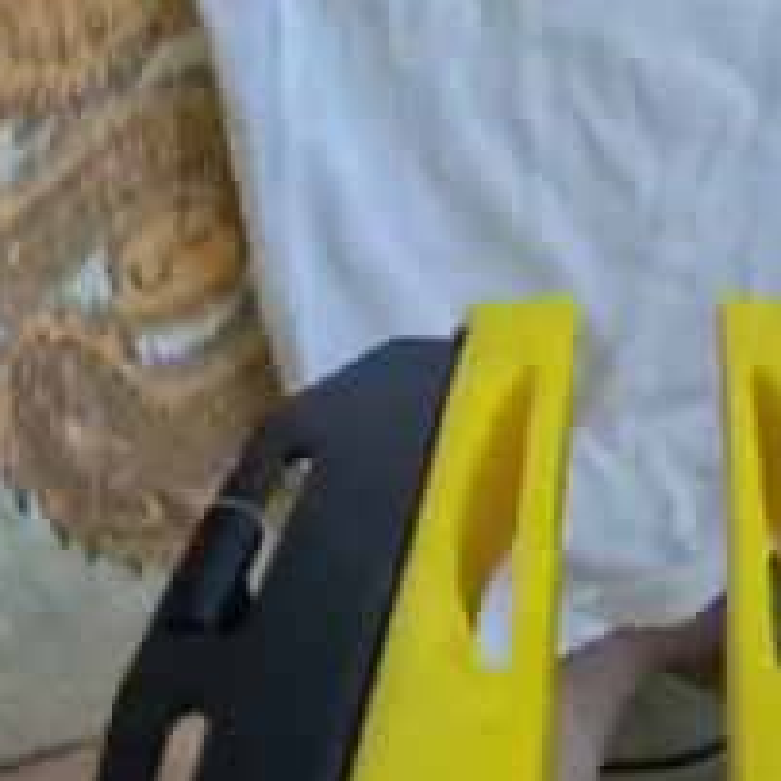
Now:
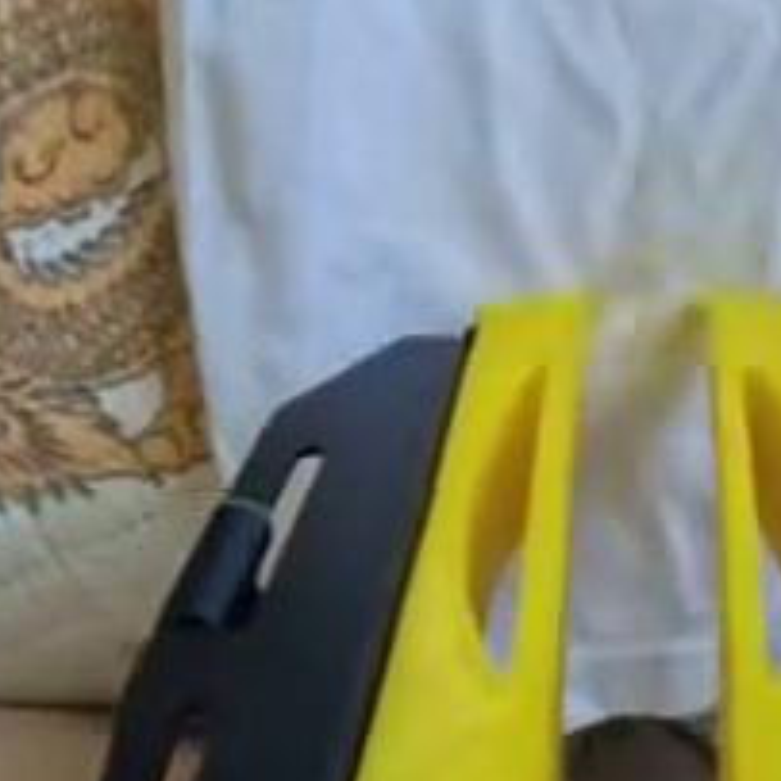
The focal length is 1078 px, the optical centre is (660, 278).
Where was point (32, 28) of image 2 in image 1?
[131, 148]
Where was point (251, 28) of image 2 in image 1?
[339, 128]
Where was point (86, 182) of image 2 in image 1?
[202, 285]
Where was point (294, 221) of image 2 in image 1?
[390, 290]
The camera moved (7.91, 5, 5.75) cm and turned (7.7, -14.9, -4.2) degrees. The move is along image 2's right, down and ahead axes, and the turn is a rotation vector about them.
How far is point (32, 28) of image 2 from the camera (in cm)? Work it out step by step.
In image 1: (131, 148)
Lens distortion: too large to triangulate
Depth by eye ≈ 21.8 cm
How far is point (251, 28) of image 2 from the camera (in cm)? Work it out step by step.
In image 1: (339, 128)
Lens distortion: too large to triangulate
Depth by eye ≈ 21.8 cm
